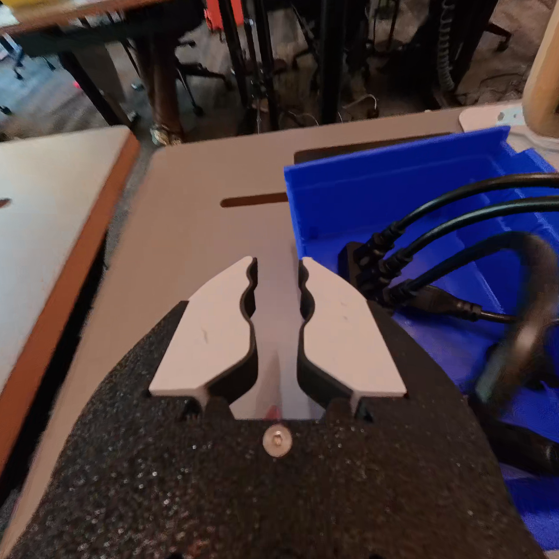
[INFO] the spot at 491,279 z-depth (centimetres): 24.9
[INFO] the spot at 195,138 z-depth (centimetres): 169.6
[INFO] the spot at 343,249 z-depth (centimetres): 26.3
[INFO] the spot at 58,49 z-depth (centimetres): 118.8
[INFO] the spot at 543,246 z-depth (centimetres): 8.4
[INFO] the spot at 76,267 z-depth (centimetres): 29.8
